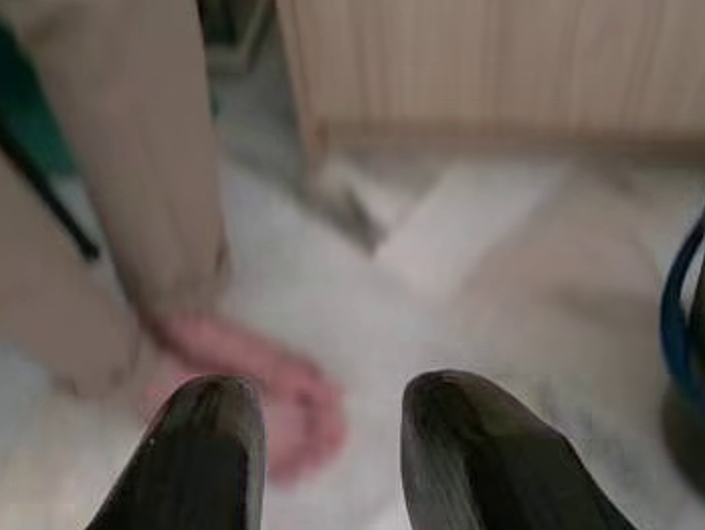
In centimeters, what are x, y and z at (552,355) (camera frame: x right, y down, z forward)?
(20.8, 9.6, 88.4)

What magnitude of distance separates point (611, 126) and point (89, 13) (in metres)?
0.611

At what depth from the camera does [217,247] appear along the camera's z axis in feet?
2.573

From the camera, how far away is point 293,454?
812mm

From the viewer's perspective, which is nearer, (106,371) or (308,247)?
(106,371)

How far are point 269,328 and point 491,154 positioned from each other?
356 mm

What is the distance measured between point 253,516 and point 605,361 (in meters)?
0.853

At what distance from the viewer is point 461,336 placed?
906 mm

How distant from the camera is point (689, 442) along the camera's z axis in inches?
29.77

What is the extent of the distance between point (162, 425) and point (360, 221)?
0.949m

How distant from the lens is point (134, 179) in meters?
0.665

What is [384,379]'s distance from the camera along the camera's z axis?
2.889 ft

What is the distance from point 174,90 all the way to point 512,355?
0.457 m

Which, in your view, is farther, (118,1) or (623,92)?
(623,92)

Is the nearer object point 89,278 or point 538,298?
point 89,278

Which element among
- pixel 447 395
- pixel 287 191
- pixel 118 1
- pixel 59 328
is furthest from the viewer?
pixel 287 191

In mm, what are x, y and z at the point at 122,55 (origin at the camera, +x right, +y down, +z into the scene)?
(-164, -148, 584)

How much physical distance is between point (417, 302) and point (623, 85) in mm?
311

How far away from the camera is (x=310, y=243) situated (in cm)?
101.1

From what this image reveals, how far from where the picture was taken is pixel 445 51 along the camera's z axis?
912 millimetres

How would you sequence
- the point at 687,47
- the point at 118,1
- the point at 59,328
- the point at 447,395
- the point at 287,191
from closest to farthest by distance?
the point at 447,395 < the point at 118,1 < the point at 59,328 < the point at 687,47 < the point at 287,191

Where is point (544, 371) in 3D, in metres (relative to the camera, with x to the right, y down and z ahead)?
(0.198, 0.112, 0.873)

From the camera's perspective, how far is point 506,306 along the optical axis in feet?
3.038
